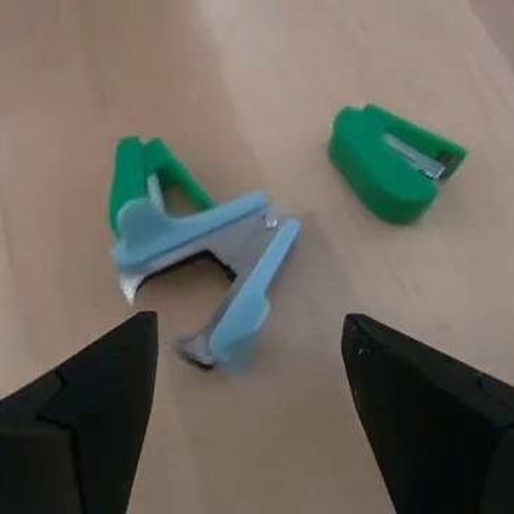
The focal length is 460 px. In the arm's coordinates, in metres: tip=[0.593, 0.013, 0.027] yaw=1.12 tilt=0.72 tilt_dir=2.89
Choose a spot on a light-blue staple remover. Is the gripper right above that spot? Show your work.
Light-blue staple remover: at (247, 304)
Where the gripper would land: (265, 354)
Gap right in the picture ≈ -0.004 m
Gap up in the picture ≈ 0.010 m
Picture right, in the arm's axes = (cos(yaw), sin(yaw)) = (cos(1.12), sin(1.12)) = (0.436, 0.900)
Picture up, in the arm's axes = (-sin(yaw), cos(yaw)) = (-0.900, 0.436)
Move = gap right * picture right + gap up * picture up = -0.004 * (0.436, 0.900) + 0.010 * (-0.900, 0.436) = (-0.011, 0.001) m
Goal = tip + move = (0.593, 0.013) + (-0.011, 0.001) = (0.582, 0.014) m
Distance to move = sqrt((-0.011)^2 + 0.001^2) = 0.011 m
Lined up (within 0.02 m)? 0.011 < 0.02, so yes
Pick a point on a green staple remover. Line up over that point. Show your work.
Green staple remover: at (144, 177)
Where the gripper would land: (265, 354)
Gap right in the picture ≈ -0.036 m
Gap up in the picture ≈ 0.054 m
Picture right, in the arm's axes = (cos(yaw), sin(yaw)) = (cos(1.12), sin(1.12)) = (0.436, 0.900)
Picture up, in the arm's axes = (-sin(yaw), cos(yaw)) = (-0.900, 0.436)
Move = gap right * picture right + gap up * picture up = -0.036 * (0.436, 0.900) + 0.054 * (-0.900, 0.436) = (-0.064, -0.009) m
Goal = tip + move = (0.593, 0.013) + (-0.064, -0.009) = (0.529, 0.004) m
Distance to move = sqrt((-0.064)^2 + (-0.009)^2) = 0.065 m
Lined up already (within 0.02 m)? 0.065 >= 0.02, so no
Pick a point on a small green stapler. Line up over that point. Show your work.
Small green stapler: at (393, 160)
Where the gripper would land: (265, 354)
Gap right in the picture ≈ 0.040 m
Gap up in the picture ≈ 0.053 m
Picture right, in the arm's axes = (cos(yaw), sin(yaw)) = (cos(1.12), sin(1.12)) = (0.436, 0.900)
Picture up, in the arm's axes = (-sin(yaw), cos(yaw)) = (-0.900, 0.436)
Move = gap right * picture right + gap up * picture up = 0.040 * (0.436, 0.900) + 0.053 * (-0.900, 0.436) = (-0.030, 0.059) m
Goal = tip + move = (0.593, 0.013) + (-0.030, 0.059) = (0.563, 0.072) m
Distance to move = sqrt((-0.030)^2 + 0.059^2) = 0.066 m
Lined up already (within 0.02 m)? 0.066 >= 0.02, so no
